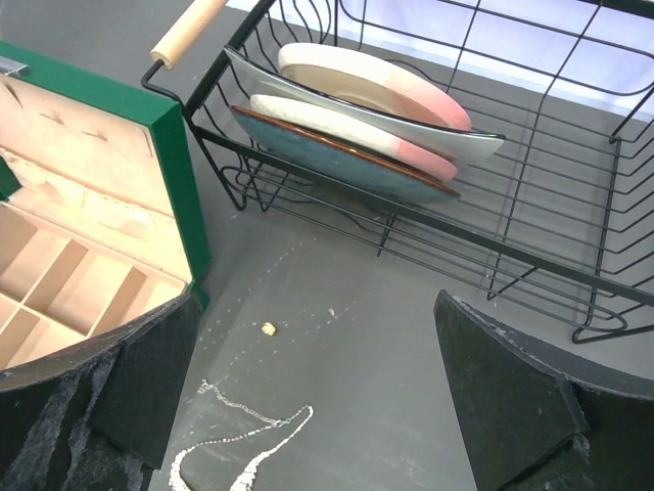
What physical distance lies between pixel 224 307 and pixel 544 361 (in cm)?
37.0

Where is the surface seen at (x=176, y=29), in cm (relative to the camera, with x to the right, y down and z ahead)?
(-11.7, -17.1, 30.8)

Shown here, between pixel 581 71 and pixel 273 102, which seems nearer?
pixel 273 102

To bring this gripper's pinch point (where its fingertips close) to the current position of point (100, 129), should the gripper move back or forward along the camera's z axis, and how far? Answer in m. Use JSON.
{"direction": "forward", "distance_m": 0.140}

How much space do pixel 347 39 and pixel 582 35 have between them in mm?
287

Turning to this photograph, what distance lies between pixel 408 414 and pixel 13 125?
0.436 meters

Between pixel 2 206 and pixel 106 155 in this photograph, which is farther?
pixel 2 206

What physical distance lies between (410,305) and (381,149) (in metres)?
0.186

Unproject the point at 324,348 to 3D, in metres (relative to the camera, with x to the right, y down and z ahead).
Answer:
(-0.002, 0.100, 0.402)

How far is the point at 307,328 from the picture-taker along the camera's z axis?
41.0 cm

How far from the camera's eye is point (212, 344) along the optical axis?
404 millimetres

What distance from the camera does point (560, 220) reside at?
45.7 centimetres

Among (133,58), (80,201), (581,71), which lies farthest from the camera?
(133,58)

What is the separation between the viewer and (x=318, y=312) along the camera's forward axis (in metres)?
0.417

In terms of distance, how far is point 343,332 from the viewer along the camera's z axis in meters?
0.408

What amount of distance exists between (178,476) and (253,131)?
0.307 meters

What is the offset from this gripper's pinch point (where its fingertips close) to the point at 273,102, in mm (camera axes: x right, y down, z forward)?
(-39, -137, 170)

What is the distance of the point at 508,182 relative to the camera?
0.474m

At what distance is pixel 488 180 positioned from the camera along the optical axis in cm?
47.7

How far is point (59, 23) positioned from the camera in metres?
0.604

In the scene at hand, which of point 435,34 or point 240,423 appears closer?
point 240,423

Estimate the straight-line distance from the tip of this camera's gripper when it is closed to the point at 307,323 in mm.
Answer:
270

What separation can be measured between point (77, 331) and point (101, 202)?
130 millimetres

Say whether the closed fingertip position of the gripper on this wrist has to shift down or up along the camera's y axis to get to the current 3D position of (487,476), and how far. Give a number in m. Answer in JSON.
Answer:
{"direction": "down", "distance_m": 0.040}

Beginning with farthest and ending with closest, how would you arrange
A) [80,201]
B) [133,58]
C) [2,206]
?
1. [133,58]
2. [2,206]
3. [80,201]

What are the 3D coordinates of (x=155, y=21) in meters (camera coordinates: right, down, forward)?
(-0.261, -0.346, 0.605)

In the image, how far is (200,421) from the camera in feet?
1.226
